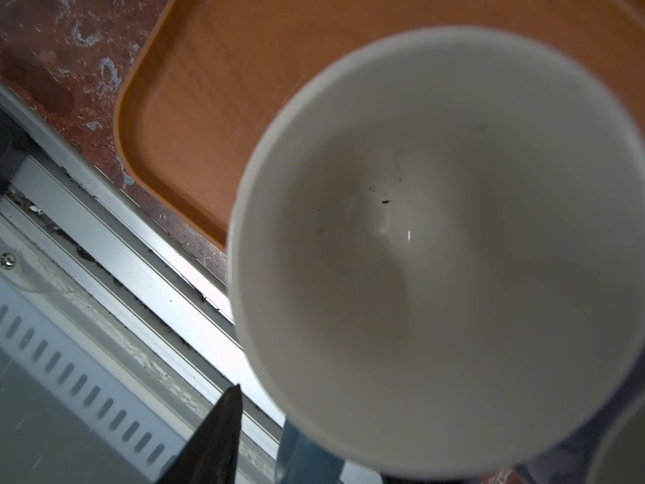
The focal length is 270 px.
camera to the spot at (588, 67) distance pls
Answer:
15.1 cm
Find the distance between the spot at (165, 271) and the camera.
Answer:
16.4 cm
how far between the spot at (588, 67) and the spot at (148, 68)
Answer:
23.1 cm
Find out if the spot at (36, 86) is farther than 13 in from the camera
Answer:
no
